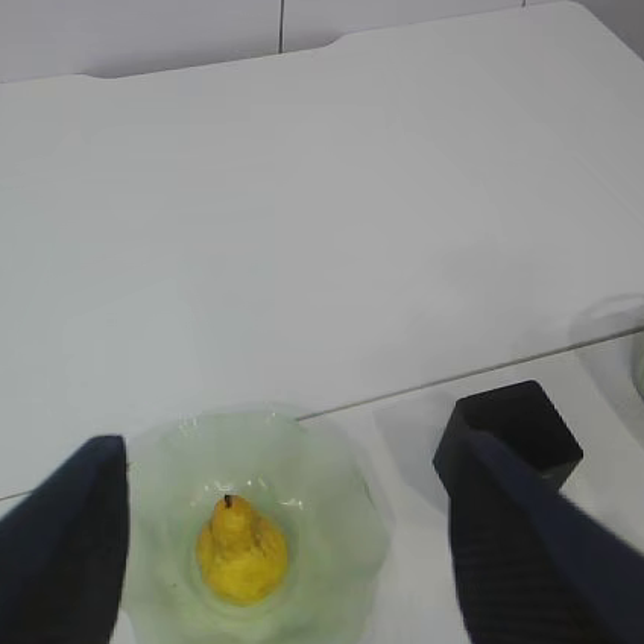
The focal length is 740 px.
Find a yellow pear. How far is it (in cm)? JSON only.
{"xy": [242, 550], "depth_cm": 55.5}
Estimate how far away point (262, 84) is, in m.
1.037
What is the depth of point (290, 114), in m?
0.998
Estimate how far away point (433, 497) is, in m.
0.657
